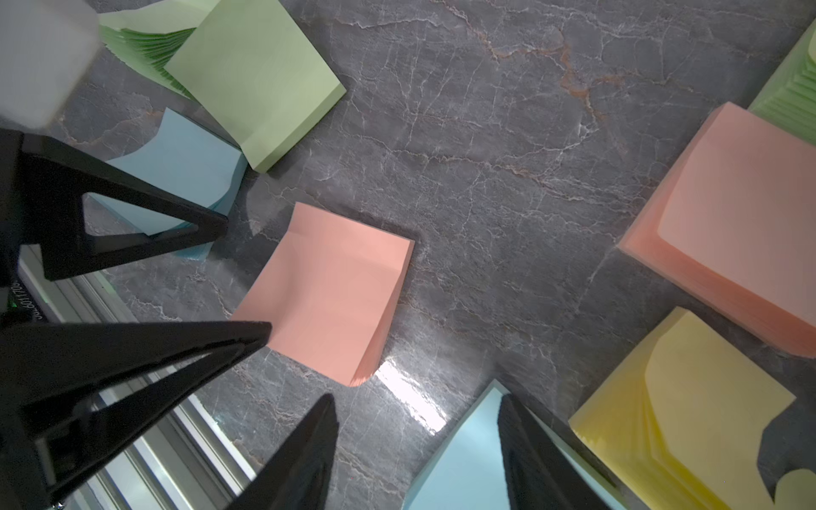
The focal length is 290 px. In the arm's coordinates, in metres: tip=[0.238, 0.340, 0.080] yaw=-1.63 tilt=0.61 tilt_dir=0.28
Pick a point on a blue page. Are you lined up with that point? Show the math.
Blue page: at (185, 162)
Spot straight below the gripper: (444, 356)
Error right in the image ≈ -0.182 m
Error up in the image ≈ 0.115 m
Image right, in the arm's axes = (cos(yaw), sin(yaw)) = (cos(-1.63), sin(-1.63)) = (-0.059, -0.998)
Image up, in the arm's axes = (-sin(yaw), cos(yaw)) = (0.998, -0.059)
Move = error right * image right + error up * image up = -0.182 * (-0.059, -0.998) + 0.115 * (0.998, -0.059) = (0.126, 0.175) m
New position = tip + move = (0.238, 0.340) + (0.126, 0.175) = (0.364, 0.515) m
Length of the move = sqrt(0.126^2 + 0.175^2) = 0.216 m
Lined up (within 0.02 m)? 0.216 >= 0.02, so no
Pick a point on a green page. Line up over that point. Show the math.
Green page: at (247, 62)
Spot straight below the gripper: (444, 356)
Error right in the image ≈ -0.120 m
Error up in the image ≈ 0.165 m
Image right, in the arm's axes = (cos(yaw), sin(yaw)) = (cos(-1.63), sin(-1.63)) = (-0.059, -0.998)
Image up, in the arm's axes = (-sin(yaw), cos(yaw)) = (0.998, -0.059)
Move = error right * image right + error up * image up = -0.120 * (-0.059, -0.998) + 0.165 * (0.998, -0.059) = (0.172, 0.110) m
New position = tip + move = (0.238, 0.340) + (0.172, 0.110) = (0.410, 0.450) m
Length of the move = sqrt(0.172^2 + 0.110^2) = 0.204 m
Already lined up (within 0.02 m)? 0.204 >= 0.02, so no
